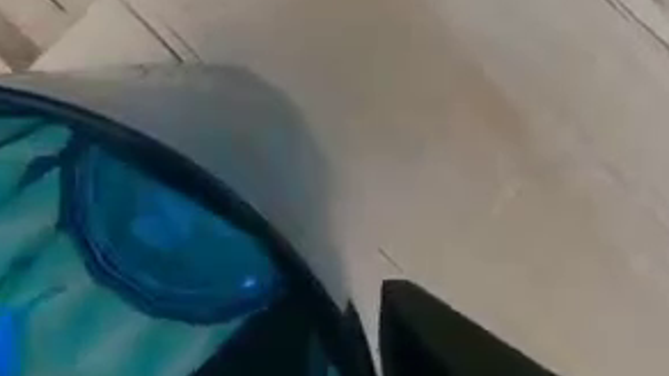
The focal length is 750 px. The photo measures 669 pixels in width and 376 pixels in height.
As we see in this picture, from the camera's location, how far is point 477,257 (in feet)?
0.613

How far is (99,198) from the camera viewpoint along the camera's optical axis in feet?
0.486

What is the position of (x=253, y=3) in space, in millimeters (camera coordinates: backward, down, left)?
(-171, -43, 19)

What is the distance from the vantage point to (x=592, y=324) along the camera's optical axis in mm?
191

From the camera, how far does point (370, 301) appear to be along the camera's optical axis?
19.1 centimetres

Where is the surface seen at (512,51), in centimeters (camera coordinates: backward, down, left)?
(-17.2, -3.1, -4.0)

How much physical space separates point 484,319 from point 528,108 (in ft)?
0.178

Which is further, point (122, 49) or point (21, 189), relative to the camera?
point (122, 49)

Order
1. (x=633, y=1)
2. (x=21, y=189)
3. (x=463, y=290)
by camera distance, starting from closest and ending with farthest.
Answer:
(x=21, y=189) → (x=633, y=1) → (x=463, y=290)

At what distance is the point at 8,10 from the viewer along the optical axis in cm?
17.3

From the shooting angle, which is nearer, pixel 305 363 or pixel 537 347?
pixel 305 363

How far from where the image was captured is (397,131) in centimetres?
17.9

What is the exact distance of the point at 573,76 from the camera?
0.174 metres

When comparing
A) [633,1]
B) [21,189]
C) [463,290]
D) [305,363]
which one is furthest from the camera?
[463,290]

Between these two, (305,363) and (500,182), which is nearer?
(305,363)

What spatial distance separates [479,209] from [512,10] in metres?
0.047

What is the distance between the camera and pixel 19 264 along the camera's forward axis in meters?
0.137

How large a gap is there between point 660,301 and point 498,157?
0.179ft

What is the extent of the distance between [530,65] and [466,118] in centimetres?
1.8

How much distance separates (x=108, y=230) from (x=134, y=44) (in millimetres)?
50

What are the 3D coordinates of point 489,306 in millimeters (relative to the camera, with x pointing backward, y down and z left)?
(-190, 29, -38)

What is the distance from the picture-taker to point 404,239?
186 millimetres
